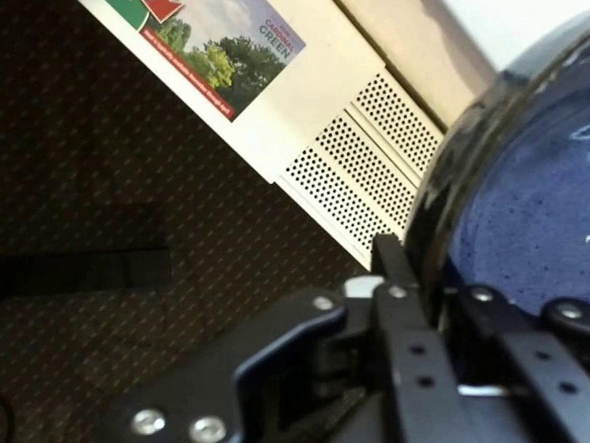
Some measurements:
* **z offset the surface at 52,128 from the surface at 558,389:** 86.3 cm.
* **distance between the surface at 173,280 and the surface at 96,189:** 22.7 cm.
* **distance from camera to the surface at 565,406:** 8.2 cm.
